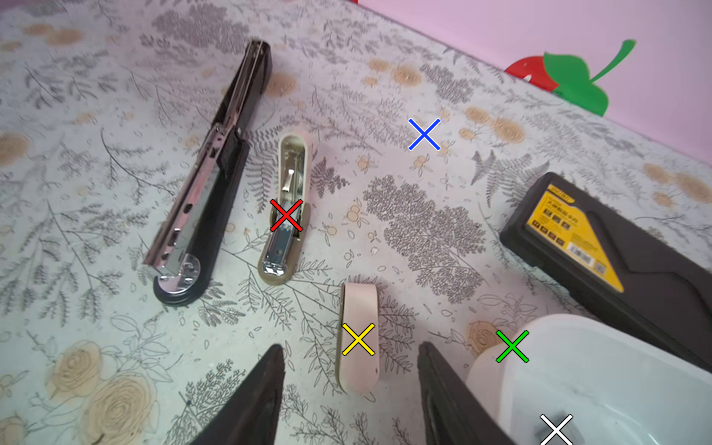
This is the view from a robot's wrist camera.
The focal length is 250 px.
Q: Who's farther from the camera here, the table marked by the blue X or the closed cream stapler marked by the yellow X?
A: table
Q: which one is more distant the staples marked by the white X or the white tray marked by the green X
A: staples
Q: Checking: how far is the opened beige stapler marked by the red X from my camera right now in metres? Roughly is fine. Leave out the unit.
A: 0.20
